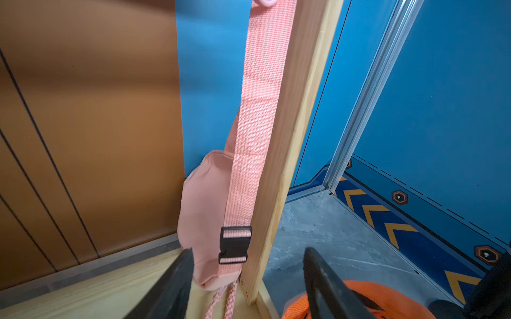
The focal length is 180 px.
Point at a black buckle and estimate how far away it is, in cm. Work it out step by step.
Pixel: (233, 246)
Edges: (219, 243), (248, 246)
Size in the image = √((248 - 219)² + (246 - 243)²) = 29 px
Physical size ≈ 4.1 cm
Distance from the camera = focal length · physical size / size in the image = 180 · 4.1 / 29 = 25.4 cm
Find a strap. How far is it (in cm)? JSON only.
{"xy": [270, 22], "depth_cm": 15.0}
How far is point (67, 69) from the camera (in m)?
0.245
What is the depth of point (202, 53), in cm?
31.7
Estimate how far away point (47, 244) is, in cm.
34.6
